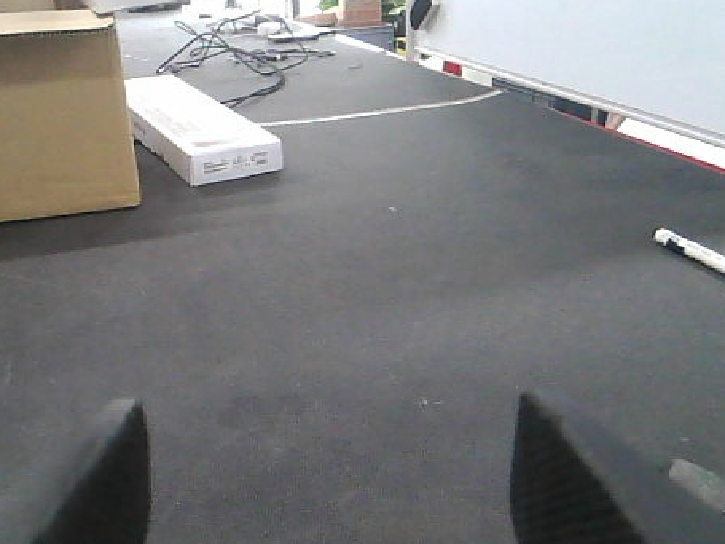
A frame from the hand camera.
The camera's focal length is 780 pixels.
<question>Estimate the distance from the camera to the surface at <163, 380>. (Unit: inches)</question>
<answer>25.0 inches</answer>
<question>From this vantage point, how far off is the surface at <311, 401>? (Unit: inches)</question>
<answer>23.9 inches</answer>
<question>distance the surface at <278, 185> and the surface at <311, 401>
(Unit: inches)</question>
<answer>20.6 inches</answer>
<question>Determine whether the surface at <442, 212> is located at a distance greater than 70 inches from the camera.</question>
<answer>no</answer>
